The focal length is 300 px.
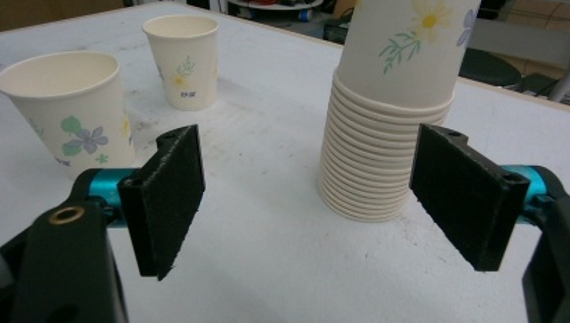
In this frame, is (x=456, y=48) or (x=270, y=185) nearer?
(x=456, y=48)

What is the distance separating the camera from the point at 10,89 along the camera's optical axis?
191 mm

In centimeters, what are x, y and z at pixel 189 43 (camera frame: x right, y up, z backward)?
(-8.6, 10.6, -26.9)

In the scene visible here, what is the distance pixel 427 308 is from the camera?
172 millimetres

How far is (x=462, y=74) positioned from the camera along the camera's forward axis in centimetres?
97.0

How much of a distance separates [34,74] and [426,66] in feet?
0.845

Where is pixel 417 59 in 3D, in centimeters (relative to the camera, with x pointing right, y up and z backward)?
(6.3, 4.9, -14.4)

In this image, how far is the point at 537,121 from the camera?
33.8cm

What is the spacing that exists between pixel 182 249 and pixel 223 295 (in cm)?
4.2

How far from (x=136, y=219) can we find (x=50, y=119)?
0.551 feet

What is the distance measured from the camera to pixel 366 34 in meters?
0.152

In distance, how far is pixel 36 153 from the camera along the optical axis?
256 millimetres

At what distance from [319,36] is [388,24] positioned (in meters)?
2.578

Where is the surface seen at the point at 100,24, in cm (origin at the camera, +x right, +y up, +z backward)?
(-32.5, 24.1, -52.5)

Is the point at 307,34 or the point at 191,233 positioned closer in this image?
the point at 191,233

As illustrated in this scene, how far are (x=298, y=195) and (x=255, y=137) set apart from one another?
0.084 m

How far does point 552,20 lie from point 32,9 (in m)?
2.649

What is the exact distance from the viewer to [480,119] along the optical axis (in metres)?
0.337

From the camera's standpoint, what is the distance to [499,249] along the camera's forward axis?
68mm

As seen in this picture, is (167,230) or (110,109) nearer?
(167,230)

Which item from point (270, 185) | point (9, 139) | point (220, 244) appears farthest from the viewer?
point (9, 139)

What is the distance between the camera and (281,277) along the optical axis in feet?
0.598

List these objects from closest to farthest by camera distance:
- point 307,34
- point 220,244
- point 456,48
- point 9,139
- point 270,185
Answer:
1. point 456,48
2. point 220,244
3. point 270,185
4. point 9,139
5. point 307,34
